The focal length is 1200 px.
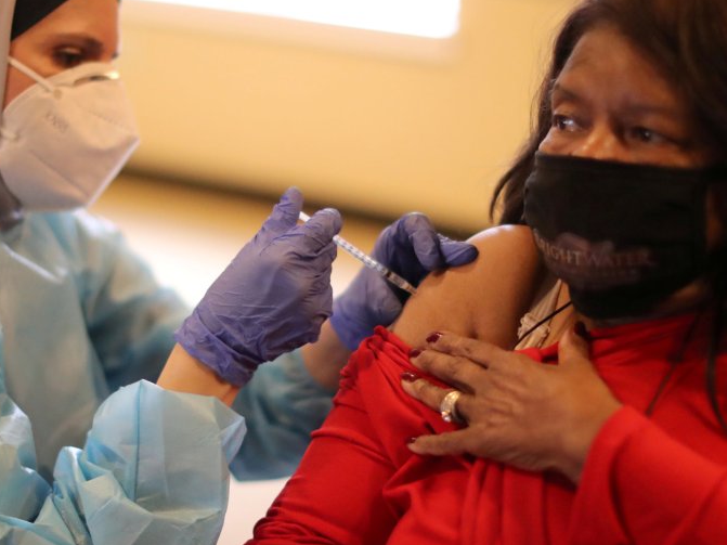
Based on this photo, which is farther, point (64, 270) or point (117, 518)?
point (64, 270)

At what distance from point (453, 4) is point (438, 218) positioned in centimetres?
91

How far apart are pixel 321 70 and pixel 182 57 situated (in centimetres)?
71

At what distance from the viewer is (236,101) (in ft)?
17.7

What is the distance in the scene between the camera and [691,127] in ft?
3.93

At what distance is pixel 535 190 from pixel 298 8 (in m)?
4.26

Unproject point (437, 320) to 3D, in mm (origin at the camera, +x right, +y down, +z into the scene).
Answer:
(91, 59, 1494)

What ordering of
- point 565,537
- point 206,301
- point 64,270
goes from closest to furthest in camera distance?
point 565,537, point 206,301, point 64,270

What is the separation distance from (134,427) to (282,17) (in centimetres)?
403

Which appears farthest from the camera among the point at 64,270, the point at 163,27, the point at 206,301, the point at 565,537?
the point at 163,27

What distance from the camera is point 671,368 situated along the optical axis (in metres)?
1.27

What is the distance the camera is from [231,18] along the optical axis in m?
5.34

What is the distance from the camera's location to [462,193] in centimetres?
501

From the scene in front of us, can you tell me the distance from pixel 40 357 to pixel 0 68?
1.38 ft

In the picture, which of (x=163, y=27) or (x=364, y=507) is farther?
(x=163, y=27)

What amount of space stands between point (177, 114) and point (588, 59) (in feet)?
14.6

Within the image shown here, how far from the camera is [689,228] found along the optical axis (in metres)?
1.21

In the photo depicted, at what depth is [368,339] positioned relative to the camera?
4.87 feet

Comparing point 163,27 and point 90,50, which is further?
point 163,27

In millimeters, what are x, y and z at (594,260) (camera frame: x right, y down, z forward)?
(238, -12, 1246)

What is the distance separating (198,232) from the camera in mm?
4994

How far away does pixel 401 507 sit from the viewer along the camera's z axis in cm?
135

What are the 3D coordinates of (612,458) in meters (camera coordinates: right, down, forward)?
(0.23, 0.17, 1.11)
